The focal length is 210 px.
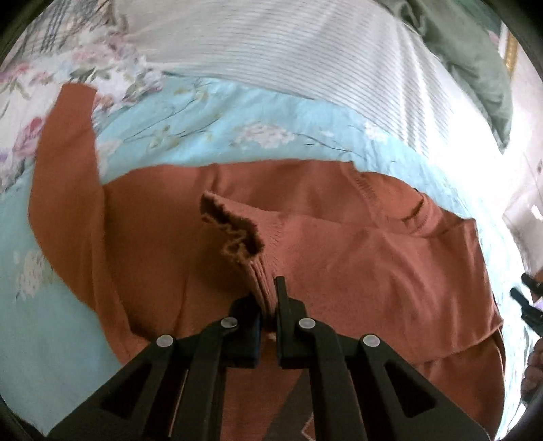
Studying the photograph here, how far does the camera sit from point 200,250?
5.23 inches

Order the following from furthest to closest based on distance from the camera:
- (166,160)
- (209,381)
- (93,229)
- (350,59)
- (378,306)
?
1. (350,59)
2. (166,160)
3. (378,306)
4. (93,229)
5. (209,381)

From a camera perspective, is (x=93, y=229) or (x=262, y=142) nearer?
(x=93, y=229)

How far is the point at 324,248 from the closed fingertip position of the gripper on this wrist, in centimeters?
5.5

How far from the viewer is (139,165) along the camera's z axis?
0.190 meters

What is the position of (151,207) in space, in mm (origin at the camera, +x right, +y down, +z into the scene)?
(-88, -16, 142)

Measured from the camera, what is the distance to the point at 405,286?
16.4cm

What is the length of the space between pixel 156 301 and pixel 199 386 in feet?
0.261

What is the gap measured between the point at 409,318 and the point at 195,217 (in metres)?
0.203

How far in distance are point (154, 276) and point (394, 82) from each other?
19.25 inches

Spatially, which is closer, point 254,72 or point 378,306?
point 378,306

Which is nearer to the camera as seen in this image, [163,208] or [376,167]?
[163,208]

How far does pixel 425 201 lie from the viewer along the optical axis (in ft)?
0.811

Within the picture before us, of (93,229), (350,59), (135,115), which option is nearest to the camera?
(93,229)

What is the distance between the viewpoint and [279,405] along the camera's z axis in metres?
0.092

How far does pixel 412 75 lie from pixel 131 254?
0.529m

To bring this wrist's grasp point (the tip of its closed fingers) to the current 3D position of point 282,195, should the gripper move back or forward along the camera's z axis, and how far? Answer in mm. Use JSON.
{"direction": "forward", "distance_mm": 54}

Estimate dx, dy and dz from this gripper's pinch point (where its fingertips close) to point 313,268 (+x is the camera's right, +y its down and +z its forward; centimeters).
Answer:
(3.3, -0.6, 1.6)

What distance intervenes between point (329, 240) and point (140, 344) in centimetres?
15.3

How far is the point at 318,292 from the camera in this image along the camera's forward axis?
14.0cm

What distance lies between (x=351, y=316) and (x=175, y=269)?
12.7 cm

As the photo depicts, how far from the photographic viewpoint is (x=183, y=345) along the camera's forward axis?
6.6cm

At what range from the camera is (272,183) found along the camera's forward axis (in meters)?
0.192

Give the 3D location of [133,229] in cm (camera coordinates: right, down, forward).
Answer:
(-9.7, 0.1, 13.0)

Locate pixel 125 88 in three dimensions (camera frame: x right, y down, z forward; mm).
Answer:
(-258, -253, 249)

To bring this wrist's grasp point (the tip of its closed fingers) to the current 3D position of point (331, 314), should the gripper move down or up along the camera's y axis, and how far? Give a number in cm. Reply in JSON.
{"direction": "down", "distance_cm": 2.6}

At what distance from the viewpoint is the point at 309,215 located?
0.579 feet
